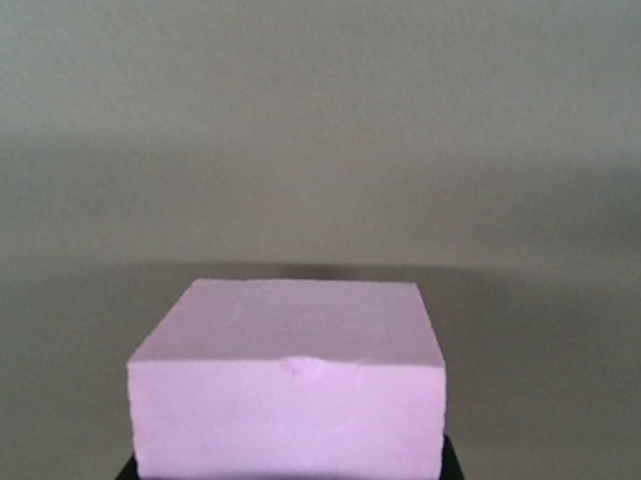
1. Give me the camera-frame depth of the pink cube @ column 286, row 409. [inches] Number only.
4.7
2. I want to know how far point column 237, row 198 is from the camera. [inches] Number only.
8.7
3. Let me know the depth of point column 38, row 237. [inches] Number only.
8.8
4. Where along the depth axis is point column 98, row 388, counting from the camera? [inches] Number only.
9.3
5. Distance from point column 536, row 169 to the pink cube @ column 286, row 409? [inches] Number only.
5.6
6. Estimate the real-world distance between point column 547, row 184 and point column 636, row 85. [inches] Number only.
1.8
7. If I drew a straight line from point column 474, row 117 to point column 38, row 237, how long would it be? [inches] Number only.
6.3
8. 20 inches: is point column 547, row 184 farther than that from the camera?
No.
